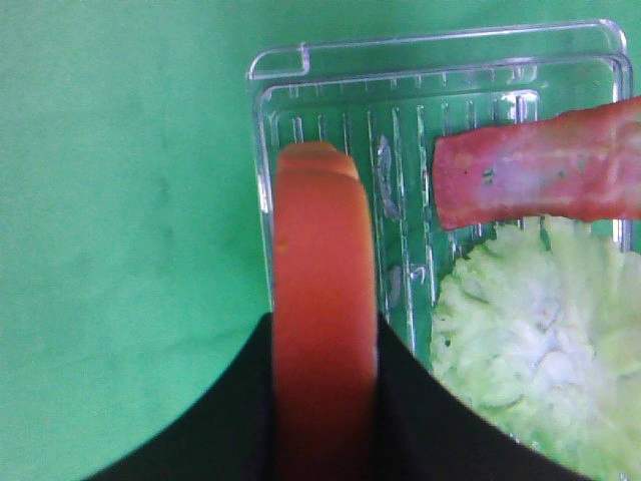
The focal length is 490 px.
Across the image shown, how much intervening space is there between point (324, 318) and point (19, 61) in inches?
7.46

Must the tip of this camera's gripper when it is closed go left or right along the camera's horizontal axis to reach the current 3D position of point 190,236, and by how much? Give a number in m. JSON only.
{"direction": "left", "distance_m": 0.056}

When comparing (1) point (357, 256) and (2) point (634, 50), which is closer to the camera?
(1) point (357, 256)

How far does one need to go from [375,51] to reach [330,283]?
0.156 m

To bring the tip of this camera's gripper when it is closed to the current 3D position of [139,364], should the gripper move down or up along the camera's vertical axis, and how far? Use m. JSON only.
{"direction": "down", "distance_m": 0.034}

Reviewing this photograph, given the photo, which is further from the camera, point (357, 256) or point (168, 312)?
point (168, 312)

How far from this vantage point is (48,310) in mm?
218

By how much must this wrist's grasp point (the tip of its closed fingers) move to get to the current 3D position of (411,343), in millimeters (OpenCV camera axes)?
(44, 27, 113)

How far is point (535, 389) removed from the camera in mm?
229

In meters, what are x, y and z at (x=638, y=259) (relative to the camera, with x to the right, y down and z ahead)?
(0.114, 0.014, 0.178)

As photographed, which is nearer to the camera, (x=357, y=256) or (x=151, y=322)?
(x=357, y=256)

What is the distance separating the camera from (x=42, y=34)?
0.203 m

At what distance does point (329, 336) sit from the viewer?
0.084 meters

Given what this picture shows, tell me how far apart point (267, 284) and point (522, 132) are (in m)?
0.132

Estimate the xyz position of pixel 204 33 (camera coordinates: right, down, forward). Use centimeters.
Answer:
(-4.8, -7.7, 20.8)

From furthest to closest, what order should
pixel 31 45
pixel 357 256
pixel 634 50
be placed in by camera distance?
pixel 634 50 → pixel 31 45 → pixel 357 256

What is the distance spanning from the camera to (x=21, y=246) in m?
0.213

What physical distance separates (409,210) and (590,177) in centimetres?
7.3

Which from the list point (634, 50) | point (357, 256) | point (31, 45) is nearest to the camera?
point (357, 256)

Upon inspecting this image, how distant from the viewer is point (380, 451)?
8.6 centimetres

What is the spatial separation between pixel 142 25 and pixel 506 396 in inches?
9.08

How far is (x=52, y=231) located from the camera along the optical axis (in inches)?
8.42

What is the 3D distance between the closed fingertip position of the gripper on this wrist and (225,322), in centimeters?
11.4

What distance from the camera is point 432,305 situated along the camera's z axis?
0.760 feet

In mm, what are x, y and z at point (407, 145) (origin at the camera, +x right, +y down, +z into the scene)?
(40, -33, 221)

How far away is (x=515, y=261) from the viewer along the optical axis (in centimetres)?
22.0

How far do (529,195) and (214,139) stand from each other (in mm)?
141
